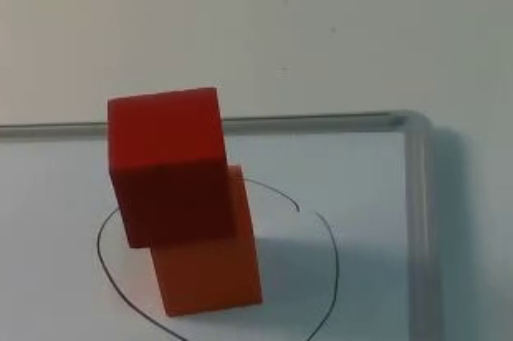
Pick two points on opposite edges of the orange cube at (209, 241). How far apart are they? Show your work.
True size ~ 4.7 cm
Endpoints: (150, 253), (251, 234)
Apparent size = sqrt((251 - 150)**2 + (253 - 234)**2) = 103 px
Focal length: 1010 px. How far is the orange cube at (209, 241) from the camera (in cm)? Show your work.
Depth = focal length * true size / apparent size = 1010 * 4.7 / 103 = 46.1 cm
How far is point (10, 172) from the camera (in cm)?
58.8
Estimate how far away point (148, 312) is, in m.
0.503
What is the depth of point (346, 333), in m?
0.484
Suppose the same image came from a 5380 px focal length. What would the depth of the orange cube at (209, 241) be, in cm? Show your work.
Depth = focal length * true size / apparent size = 5380 * 4.7 / 103 = 245.5 cm
